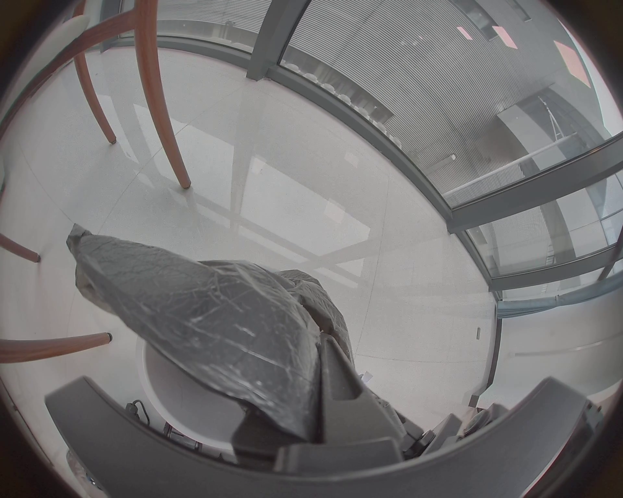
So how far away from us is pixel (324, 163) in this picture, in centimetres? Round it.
52
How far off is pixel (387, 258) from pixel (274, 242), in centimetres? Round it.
39
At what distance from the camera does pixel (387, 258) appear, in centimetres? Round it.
56
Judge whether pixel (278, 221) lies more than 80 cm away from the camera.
no
